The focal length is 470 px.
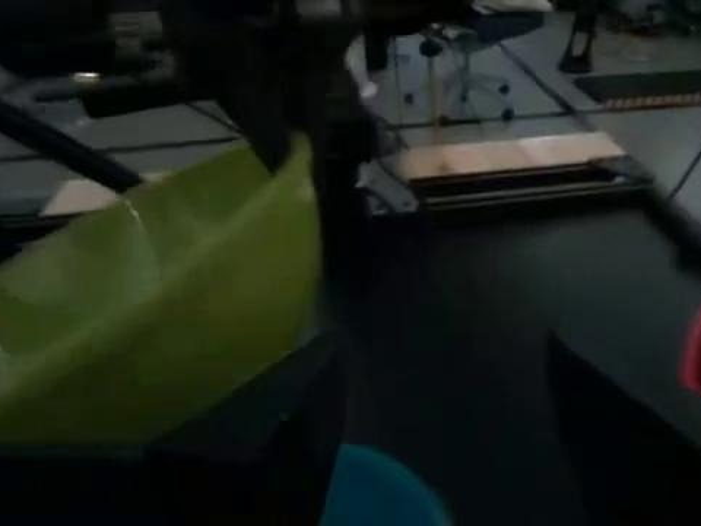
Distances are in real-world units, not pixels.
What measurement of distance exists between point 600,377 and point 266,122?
161 millimetres

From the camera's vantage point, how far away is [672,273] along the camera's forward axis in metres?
0.42

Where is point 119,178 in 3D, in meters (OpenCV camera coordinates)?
(-0.224, -0.082, 0.487)

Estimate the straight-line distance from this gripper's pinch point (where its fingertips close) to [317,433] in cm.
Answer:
3.9

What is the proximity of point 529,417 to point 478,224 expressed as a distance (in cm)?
24.2

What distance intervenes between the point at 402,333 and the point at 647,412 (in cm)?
34.1

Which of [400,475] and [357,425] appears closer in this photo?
[400,475]

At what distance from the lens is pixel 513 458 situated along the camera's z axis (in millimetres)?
308

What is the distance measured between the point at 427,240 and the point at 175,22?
360 millimetres

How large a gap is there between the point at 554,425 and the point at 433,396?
89 millimetres

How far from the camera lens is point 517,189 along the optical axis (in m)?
0.54

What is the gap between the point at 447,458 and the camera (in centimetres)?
31.4

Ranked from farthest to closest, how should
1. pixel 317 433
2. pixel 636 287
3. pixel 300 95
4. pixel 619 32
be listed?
pixel 619 32 > pixel 636 287 > pixel 300 95 > pixel 317 433

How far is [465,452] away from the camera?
1.036 feet

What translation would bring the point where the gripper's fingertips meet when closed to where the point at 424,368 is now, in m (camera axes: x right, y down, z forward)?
(0.037, 0.065, 0.265)

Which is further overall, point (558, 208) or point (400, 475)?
point (558, 208)

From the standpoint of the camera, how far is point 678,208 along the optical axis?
47.0cm

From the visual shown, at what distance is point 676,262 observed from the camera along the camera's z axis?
1.435 ft

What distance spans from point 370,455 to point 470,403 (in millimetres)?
112

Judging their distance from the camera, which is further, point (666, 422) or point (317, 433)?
point (317, 433)

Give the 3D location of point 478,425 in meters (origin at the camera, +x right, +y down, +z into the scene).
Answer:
(0.091, 0.116, 0.329)

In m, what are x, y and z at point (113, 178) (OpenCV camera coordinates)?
(-0.229, -0.082, 0.485)

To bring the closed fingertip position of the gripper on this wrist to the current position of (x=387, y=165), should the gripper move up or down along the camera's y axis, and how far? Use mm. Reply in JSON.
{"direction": "up", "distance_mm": 129}

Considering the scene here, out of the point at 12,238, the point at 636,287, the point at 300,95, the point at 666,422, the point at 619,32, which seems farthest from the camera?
the point at 619,32

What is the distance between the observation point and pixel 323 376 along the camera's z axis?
0.08 metres

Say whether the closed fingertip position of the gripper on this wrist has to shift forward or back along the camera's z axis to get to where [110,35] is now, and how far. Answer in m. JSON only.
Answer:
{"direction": "forward", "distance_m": 0.074}

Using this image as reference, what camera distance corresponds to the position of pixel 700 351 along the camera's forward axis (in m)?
0.25
